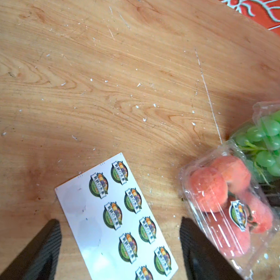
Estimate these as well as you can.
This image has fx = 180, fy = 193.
How much should the claw move across and up or down to aim at the white sticker sheet at 94,238?
1) left 21 mm, then up 66 mm 2) right 21 mm, then down 66 mm 3) left 21 mm, then down 66 mm 4) right 21 mm, then up 66 mm
3
In this picture, how far from the camera is the white sticker sheet at 94,238?
1) 223 mm 2) 313 mm 3) 441 mm 4) 158 mm
4
